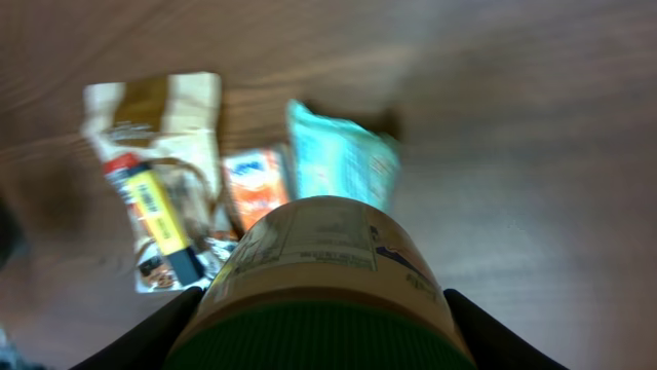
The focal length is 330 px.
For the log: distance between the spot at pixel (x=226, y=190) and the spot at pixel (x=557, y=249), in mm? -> 267
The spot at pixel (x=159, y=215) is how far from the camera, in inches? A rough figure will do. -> 11
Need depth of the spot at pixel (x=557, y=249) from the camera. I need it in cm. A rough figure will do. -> 22
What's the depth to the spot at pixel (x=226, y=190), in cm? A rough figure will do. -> 31
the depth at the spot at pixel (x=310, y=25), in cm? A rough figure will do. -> 22
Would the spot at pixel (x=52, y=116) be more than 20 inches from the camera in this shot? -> no
